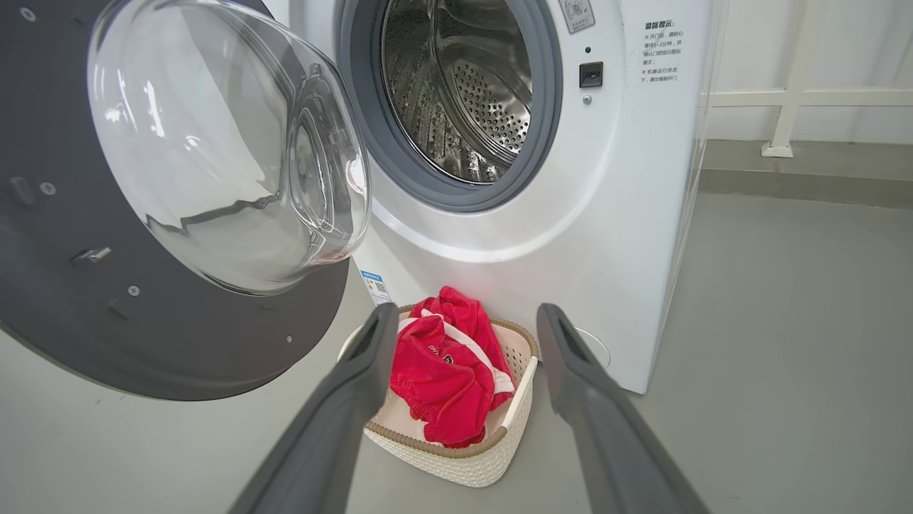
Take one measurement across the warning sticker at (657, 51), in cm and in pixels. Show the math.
Actual size ≈ 3.0 cm
Endpoints: (642, 49), (680, 55)
Apparent size = √((680 - 642)² + (55 - 49)²) = 38 px
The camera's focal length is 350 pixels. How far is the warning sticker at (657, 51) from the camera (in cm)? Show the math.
Depth = focal length · actual size / apparent size = 350 · 3.0 / 38 = 27.6 cm
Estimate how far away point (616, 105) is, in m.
0.335
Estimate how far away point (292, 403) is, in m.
0.660
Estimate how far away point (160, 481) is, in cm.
57.7
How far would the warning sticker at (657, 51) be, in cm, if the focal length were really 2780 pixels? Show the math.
Depth = focal length · actual size / apparent size = 2780 · 3.0 / 38 = 219.5 cm
